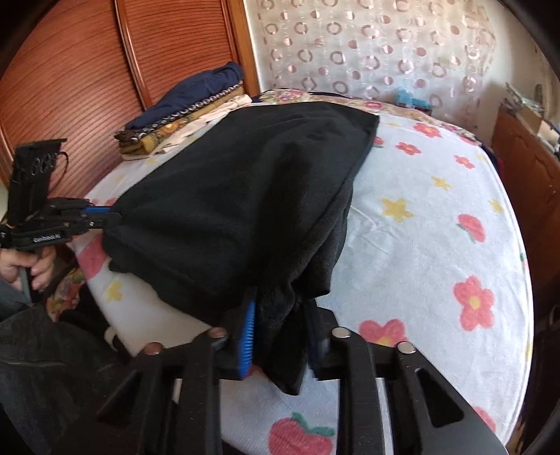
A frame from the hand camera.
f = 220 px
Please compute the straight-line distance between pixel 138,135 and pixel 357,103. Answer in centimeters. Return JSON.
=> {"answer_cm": 126.6}
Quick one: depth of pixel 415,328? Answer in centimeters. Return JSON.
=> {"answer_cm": 13.0}
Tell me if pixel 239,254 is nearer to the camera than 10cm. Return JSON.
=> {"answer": false}
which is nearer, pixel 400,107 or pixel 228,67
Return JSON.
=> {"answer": "pixel 228,67"}
